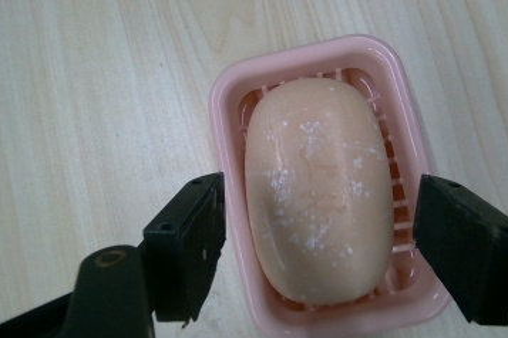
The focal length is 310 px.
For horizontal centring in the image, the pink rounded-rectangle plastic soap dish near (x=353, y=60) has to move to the left.
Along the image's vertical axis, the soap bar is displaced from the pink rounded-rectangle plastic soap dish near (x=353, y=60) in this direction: down.
